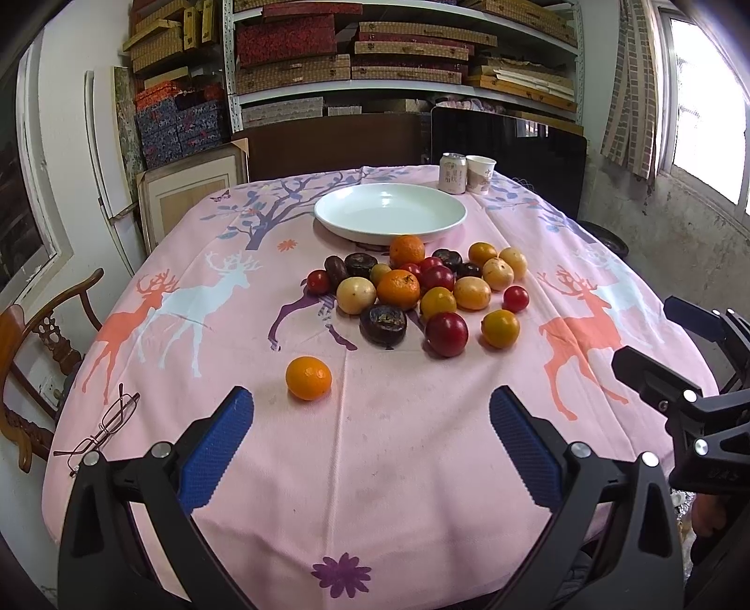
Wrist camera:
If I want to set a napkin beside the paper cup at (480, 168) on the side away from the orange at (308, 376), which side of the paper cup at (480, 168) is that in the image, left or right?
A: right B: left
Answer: A
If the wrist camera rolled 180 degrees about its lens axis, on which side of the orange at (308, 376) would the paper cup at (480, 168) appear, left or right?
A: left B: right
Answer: A
